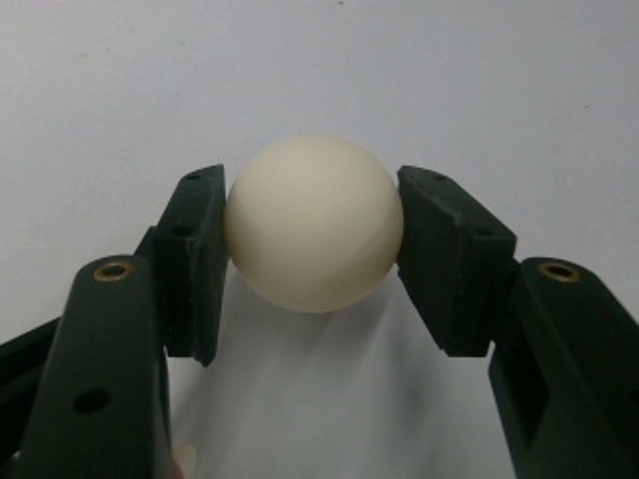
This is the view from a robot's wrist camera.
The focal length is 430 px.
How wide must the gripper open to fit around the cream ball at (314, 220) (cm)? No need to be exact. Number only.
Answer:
3
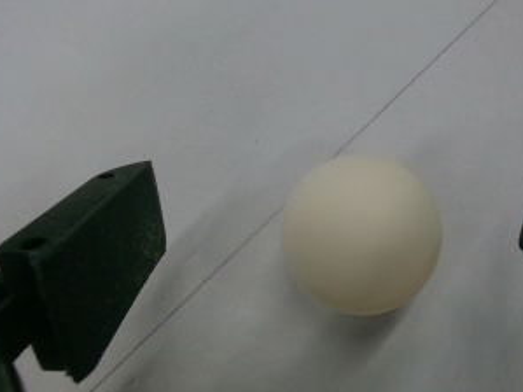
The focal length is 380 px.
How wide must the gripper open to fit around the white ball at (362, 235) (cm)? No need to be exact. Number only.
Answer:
4
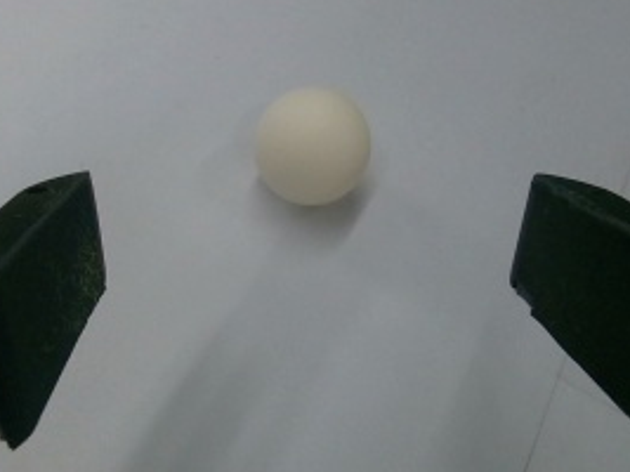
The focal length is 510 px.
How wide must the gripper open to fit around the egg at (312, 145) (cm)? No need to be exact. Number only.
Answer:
4
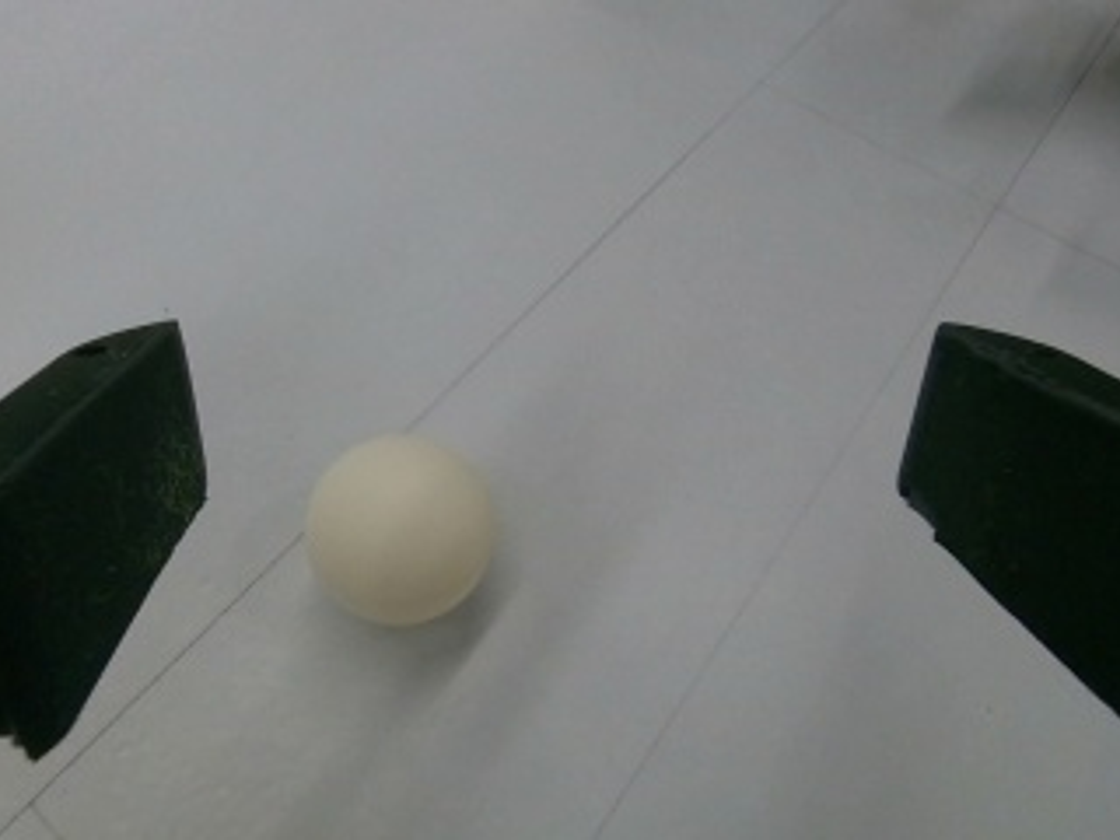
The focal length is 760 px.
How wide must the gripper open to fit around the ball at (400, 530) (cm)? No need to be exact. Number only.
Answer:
4
